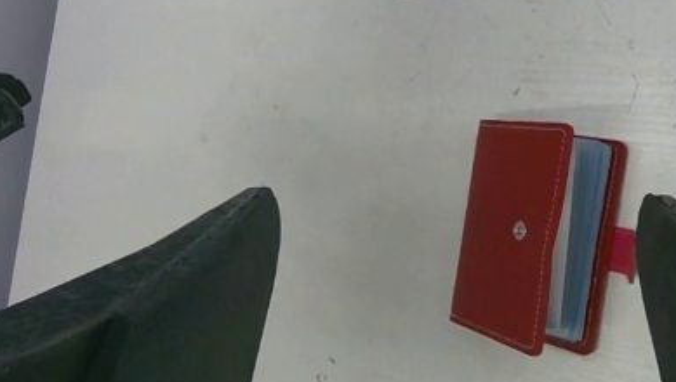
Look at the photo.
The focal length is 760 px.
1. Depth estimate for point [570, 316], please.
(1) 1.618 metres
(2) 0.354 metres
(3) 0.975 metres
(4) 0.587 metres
2
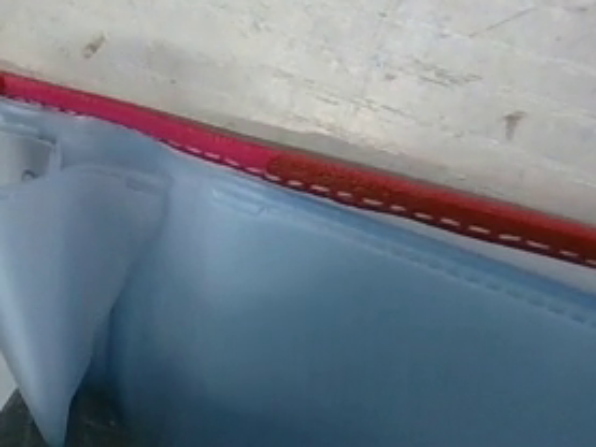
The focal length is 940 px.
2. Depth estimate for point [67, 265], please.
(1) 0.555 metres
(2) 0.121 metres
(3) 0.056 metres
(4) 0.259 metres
2
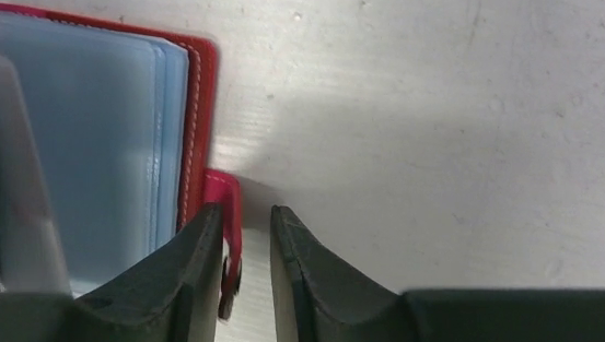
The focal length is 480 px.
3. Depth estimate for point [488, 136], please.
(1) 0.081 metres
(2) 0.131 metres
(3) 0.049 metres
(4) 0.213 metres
2
